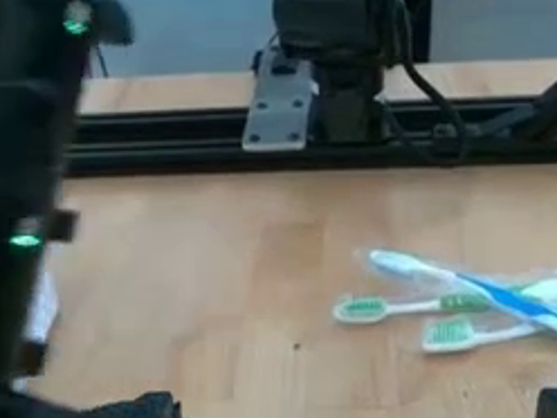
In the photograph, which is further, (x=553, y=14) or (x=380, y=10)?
(x=553, y=14)

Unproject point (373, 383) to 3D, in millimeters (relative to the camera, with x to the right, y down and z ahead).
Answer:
(54, 98, 400)

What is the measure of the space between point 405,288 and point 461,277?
36 mm

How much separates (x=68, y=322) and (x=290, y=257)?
15.3 centimetres

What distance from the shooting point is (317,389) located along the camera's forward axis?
0.401 m

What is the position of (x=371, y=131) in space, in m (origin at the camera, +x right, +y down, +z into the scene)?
(0.073, -0.059, 0.580)

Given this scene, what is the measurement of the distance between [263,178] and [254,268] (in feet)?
0.355

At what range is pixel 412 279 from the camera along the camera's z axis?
468 mm

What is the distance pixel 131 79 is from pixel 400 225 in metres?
0.346

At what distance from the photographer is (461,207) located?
0.525 metres

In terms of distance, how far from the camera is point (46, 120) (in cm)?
18.9

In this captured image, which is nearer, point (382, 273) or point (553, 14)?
point (382, 273)

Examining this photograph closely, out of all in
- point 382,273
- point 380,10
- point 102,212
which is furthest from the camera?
point 102,212

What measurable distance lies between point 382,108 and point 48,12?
41.5 centimetres

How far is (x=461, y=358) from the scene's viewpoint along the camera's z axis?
1.345 ft

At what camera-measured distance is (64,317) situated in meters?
0.469

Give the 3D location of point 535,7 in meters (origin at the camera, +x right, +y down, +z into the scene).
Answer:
(0.956, -0.739, 2.777)

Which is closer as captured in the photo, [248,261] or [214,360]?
[214,360]

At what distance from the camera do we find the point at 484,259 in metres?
0.477

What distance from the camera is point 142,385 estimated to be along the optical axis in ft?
1.361

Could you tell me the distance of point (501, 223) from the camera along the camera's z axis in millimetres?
506

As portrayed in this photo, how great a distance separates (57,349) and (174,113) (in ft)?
0.855

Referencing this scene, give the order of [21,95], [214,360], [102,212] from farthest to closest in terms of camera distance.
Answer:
[102,212] → [214,360] → [21,95]
